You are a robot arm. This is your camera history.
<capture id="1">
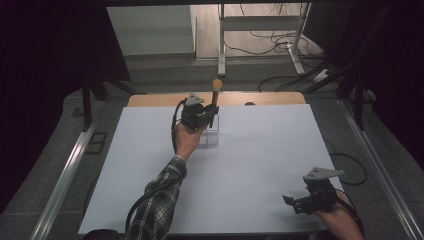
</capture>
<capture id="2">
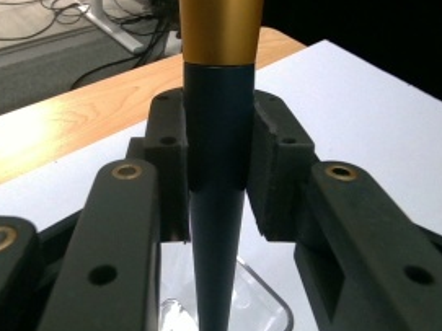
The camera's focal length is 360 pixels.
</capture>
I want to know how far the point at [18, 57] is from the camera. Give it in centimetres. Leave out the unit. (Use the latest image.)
146
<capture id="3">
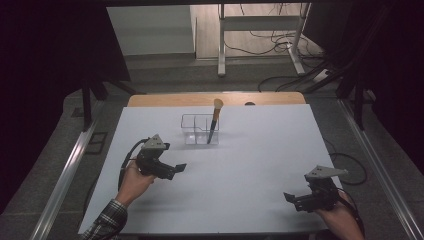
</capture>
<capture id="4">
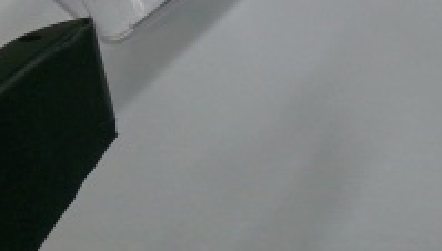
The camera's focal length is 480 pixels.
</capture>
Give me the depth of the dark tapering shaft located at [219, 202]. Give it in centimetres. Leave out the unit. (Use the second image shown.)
11
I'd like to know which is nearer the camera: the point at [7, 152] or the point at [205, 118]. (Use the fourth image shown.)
point at [7, 152]
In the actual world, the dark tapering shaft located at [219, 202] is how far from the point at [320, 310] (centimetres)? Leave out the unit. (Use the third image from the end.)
4
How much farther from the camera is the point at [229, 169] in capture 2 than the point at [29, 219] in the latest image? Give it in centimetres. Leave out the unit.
3
